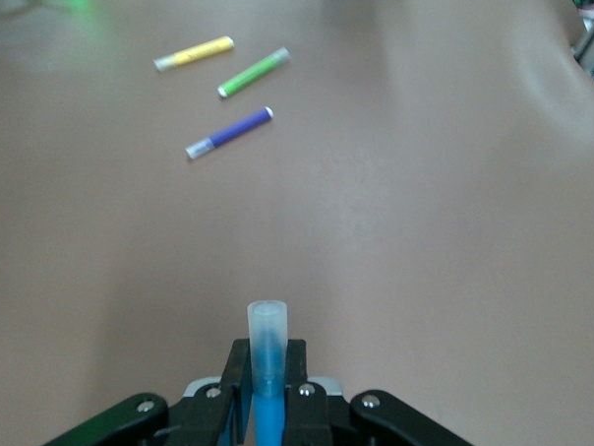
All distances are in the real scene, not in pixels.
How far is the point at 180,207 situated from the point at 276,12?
1.396 ft

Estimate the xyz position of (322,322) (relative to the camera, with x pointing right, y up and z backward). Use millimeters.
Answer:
(26, -103, -394)

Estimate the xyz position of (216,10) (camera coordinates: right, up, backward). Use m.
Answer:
(-0.149, 0.395, -0.701)

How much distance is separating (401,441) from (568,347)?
1.189 feet

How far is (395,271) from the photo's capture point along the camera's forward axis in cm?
41.6

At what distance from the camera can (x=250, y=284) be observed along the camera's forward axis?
0.422m

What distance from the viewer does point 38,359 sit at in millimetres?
399

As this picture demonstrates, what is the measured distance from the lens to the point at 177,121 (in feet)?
1.842

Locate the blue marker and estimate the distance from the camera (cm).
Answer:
(268, 345), 15.0 cm

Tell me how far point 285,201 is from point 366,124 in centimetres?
16.4

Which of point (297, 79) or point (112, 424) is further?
point (297, 79)

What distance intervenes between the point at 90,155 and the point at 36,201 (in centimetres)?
9.5

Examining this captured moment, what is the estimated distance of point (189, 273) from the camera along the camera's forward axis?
1.428 feet

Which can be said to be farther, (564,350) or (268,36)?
(268,36)

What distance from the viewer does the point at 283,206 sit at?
47.0cm

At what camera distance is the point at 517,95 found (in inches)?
20.88

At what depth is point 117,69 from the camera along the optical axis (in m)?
0.637

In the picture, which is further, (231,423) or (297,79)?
(297,79)
